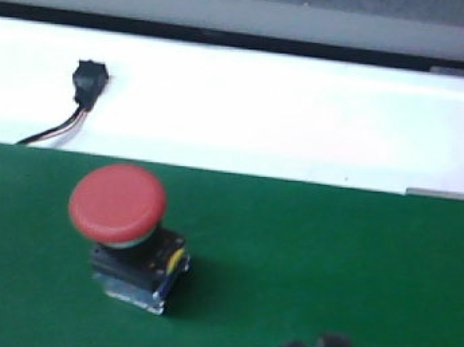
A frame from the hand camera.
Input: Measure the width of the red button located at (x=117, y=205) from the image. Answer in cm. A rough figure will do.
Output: 4 centimeters
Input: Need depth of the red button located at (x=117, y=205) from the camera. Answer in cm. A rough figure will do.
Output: 27 centimeters
